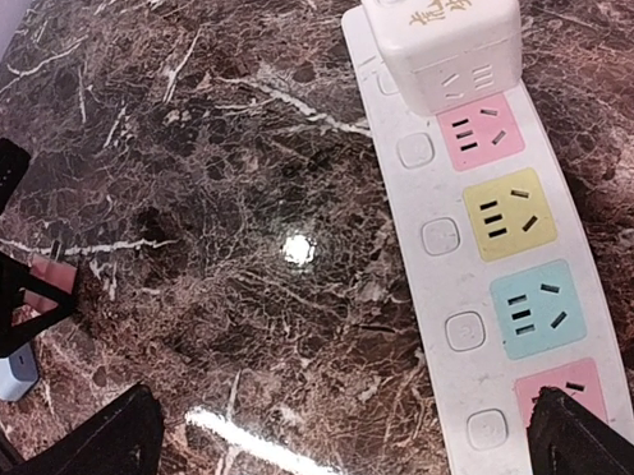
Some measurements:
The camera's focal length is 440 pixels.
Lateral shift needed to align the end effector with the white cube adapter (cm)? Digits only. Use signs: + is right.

3.4

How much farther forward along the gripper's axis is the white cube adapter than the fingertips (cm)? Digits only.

10.1

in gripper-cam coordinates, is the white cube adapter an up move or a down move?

up

